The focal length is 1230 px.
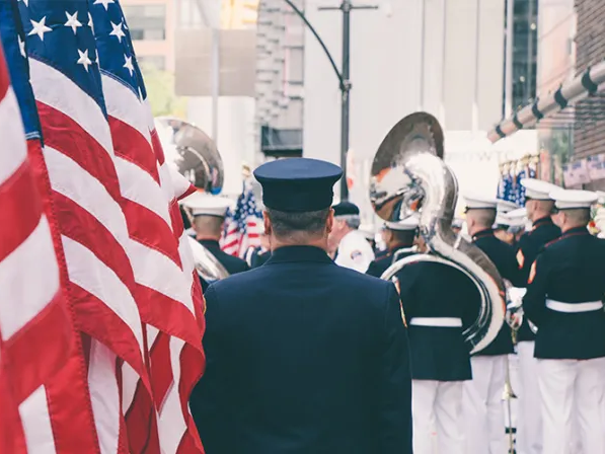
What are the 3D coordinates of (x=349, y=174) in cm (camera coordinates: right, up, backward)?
(82, 92, -2172)

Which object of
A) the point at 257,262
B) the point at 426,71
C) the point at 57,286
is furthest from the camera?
the point at 426,71

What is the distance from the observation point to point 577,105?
63.8 feet

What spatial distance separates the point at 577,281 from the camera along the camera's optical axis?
9502mm

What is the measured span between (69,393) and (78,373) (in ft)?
0.19

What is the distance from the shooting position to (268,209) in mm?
4082

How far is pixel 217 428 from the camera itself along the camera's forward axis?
3.98 m

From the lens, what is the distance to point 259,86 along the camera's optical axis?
6968 cm

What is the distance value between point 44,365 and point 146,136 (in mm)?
1858

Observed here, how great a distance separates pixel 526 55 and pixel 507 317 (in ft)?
82.0

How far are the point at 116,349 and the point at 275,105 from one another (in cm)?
6524

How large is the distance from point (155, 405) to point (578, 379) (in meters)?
6.61

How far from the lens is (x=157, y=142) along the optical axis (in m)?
4.44

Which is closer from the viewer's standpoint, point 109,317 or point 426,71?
point 109,317

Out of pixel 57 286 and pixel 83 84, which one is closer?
pixel 57 286

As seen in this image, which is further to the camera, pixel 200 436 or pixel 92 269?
pixel 200 436

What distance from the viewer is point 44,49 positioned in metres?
3.40

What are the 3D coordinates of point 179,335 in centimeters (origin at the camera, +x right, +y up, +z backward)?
(-39, -35, -393)

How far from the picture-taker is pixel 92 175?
11.3ft

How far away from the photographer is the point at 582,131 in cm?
2232

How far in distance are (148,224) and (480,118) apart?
3376cm

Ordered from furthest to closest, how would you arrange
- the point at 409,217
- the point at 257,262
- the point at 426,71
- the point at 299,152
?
1. the point at 299,152
2. the point at 426,71
3. the point at 257,262
4. the point at 409,217

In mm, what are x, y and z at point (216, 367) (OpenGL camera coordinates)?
(-280, -456, -4010)
